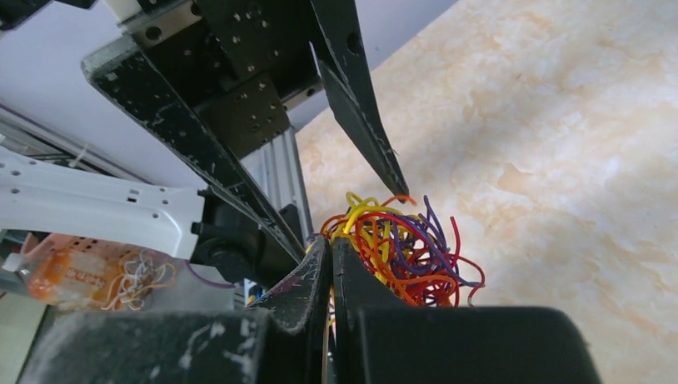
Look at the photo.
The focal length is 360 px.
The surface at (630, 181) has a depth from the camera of 0.284 metres.
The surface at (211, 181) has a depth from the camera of 0.161 metres.
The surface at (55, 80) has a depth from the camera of 0.545 metres.
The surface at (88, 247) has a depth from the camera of 0.717 metres.
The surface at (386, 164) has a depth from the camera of 0.177 metres.
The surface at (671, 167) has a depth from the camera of 0.271 metres.
